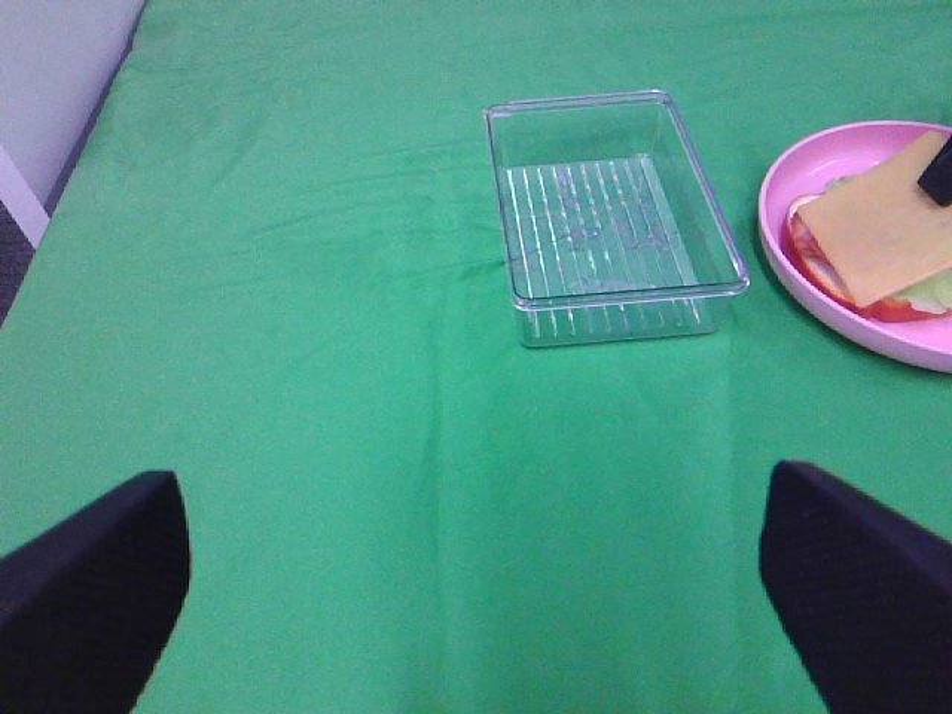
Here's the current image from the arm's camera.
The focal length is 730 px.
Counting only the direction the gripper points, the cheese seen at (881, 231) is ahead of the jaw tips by 13.3 in.
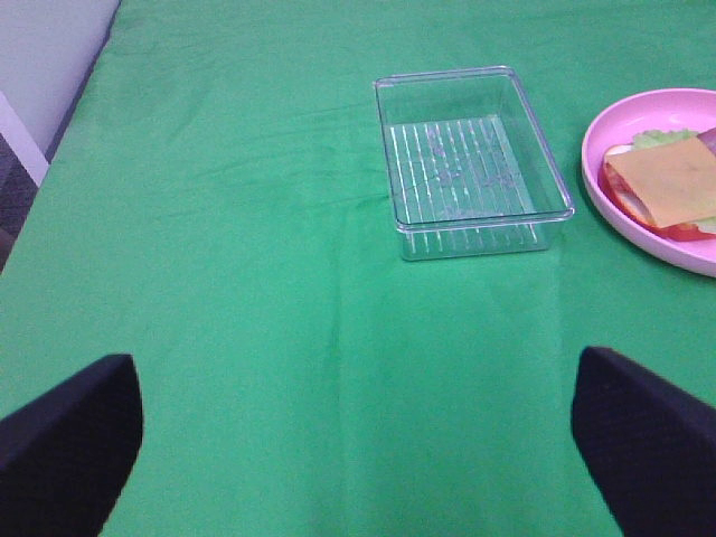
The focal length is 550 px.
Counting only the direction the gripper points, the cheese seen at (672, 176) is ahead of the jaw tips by 13.1 in.
